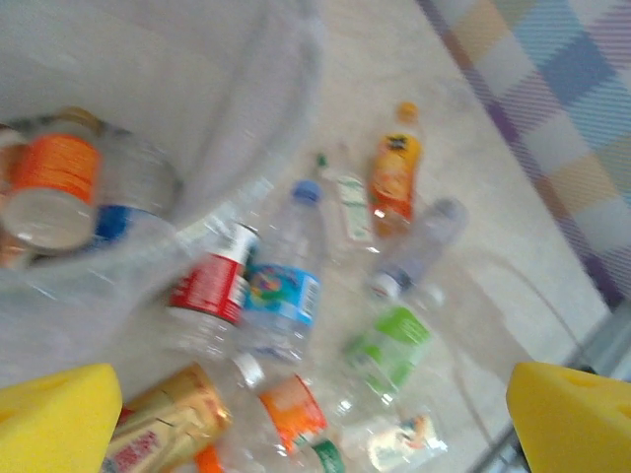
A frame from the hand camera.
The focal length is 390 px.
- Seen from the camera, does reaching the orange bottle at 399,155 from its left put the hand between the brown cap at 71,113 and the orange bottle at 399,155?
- Yes
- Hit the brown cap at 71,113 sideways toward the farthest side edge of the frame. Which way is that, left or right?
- Right
